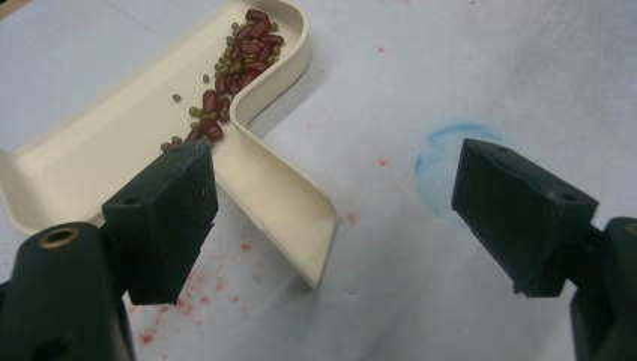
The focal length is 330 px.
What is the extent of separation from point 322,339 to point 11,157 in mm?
212

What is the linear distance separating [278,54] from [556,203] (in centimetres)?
16.5

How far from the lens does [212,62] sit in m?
0.201

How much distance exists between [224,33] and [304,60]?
0.237 feet

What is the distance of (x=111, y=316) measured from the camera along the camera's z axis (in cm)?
5.1

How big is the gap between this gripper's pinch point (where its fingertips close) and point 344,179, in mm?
38

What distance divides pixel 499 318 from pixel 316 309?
0.063 metres

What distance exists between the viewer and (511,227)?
0.255 ft

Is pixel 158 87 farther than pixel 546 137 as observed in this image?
Yes

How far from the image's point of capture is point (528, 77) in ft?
0.500

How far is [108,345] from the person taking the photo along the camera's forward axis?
46 millimetres

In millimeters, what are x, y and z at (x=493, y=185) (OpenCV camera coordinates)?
(45, 1, 83)

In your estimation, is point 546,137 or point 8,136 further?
point 8,136

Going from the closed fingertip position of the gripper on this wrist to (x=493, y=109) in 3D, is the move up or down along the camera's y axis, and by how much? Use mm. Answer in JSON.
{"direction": "up", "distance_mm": 28}

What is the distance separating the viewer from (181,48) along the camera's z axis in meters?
0.215

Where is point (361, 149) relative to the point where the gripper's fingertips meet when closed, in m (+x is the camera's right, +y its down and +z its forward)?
(0.015, -0.010, 0.043)

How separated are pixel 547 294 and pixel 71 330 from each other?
0.093 metres

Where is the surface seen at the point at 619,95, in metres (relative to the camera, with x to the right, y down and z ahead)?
(0.129, -0.037, 0.139)

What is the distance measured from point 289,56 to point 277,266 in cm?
10.3

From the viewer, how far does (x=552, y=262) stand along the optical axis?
0.228ft

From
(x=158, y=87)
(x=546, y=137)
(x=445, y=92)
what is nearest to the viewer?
(x=546, y=137)

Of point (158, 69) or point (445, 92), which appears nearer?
point (445, 92)

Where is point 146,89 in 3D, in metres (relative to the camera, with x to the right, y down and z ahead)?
(-0.107, -0.057, 0.201)

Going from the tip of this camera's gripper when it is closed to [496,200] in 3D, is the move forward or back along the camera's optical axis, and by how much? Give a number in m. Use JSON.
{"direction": "back", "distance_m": 0.025}

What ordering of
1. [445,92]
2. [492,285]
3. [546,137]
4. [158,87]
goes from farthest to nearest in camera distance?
[158,87] > [445,92] > [546,137] > [492,285]

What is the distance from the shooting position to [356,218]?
135 millimetres

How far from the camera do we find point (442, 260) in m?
0.121
